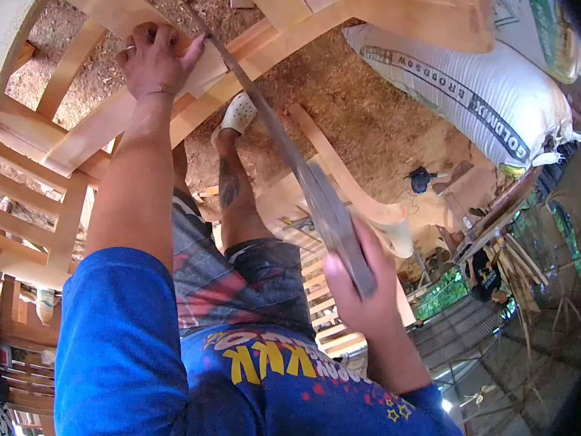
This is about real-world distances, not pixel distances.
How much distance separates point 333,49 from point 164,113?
77.3cm

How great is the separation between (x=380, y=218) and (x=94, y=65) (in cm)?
99.4

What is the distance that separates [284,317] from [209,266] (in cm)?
18.2

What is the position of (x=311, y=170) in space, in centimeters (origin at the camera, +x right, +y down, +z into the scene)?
(2.0, -4.3, 22.1)

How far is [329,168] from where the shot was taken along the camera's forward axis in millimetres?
757

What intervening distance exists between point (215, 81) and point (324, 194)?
0.314 m

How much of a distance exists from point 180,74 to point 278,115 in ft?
2.200

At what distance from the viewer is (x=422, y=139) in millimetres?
1426

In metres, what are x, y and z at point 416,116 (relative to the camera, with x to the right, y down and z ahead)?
(0.779, -0.579, 1.213)

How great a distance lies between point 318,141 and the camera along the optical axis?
0.789 metres

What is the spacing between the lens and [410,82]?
0.691m

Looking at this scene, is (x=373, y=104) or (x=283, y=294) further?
(x=373, y=104)

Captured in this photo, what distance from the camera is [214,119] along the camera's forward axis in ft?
2.810

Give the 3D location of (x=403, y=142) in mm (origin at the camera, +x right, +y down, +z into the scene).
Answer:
(739, -462, 1378)

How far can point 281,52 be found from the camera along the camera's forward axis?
1.232 feet

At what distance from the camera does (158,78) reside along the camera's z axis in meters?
0.274

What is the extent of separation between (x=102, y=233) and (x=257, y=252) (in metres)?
0.415

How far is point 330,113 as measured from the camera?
1.018 meters

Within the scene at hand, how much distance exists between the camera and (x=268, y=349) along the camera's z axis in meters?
0.232
